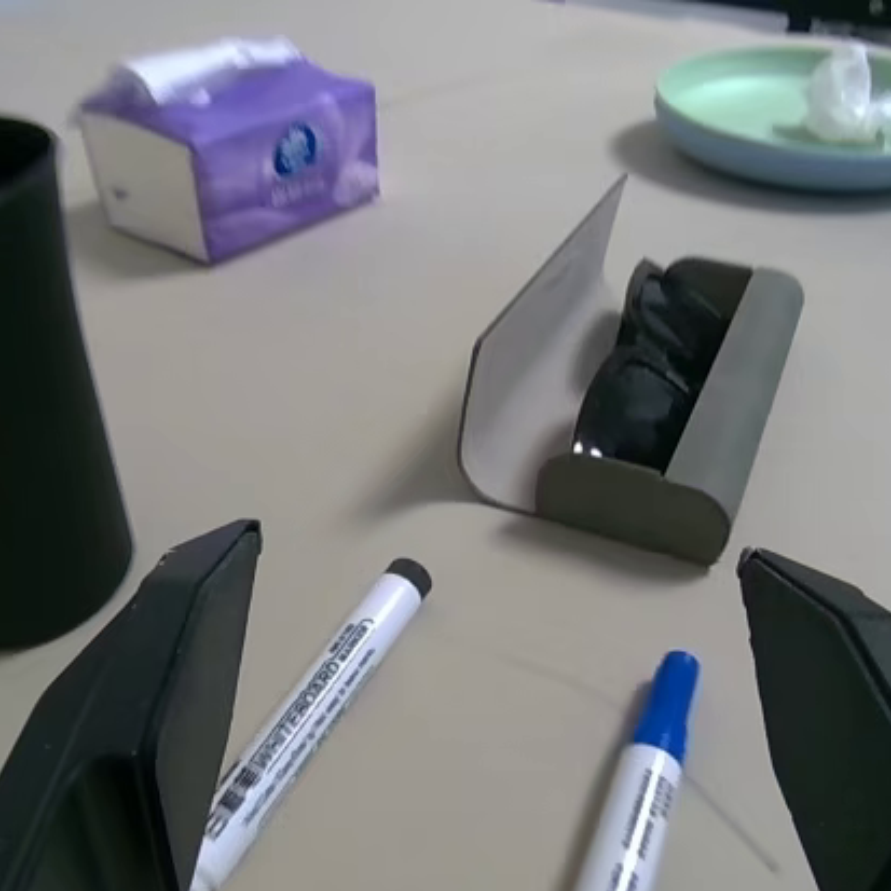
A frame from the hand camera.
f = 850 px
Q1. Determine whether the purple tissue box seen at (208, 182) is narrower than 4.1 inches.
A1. yes

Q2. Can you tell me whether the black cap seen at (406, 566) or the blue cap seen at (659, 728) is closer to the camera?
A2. Should be the blue cap.

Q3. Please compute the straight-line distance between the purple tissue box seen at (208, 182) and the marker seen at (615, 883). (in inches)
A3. 13.6 inches or so.

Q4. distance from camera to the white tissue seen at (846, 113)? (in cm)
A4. Estimated at 49.0 centimeters.

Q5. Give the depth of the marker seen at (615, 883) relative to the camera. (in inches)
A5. It's roughly 6.7 inches from the lens.

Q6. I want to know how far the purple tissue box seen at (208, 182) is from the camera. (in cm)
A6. The purple tissue box seen at (208, 182) sits about 38.7 centimeters away.

